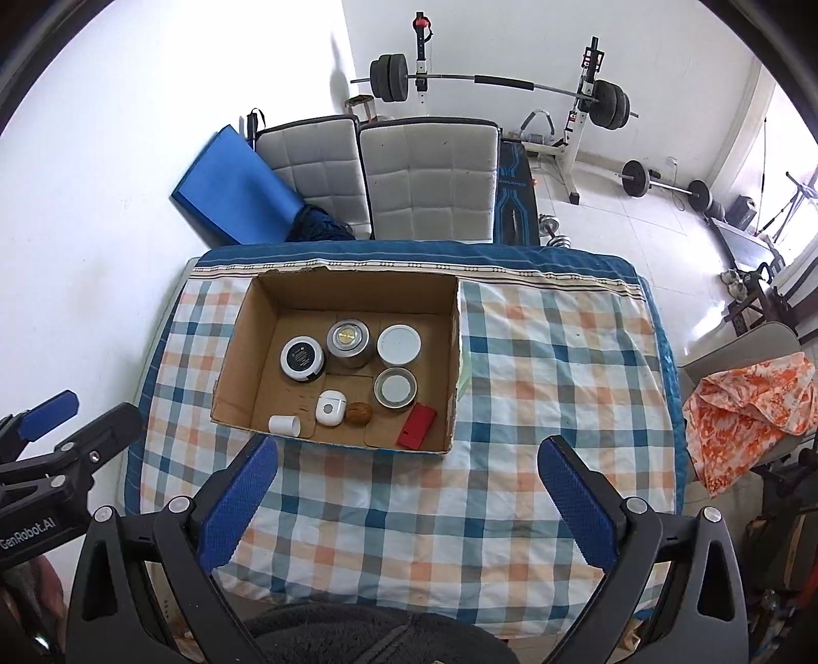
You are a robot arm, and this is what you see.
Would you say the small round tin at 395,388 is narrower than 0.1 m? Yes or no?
Yes.
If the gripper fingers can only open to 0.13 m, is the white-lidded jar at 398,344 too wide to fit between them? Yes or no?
No.
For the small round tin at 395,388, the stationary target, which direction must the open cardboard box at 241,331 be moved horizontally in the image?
Right.
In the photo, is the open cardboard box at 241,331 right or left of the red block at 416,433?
Left.
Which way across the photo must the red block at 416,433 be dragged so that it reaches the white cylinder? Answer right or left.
Left.
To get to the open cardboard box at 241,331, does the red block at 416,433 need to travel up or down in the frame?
Up.
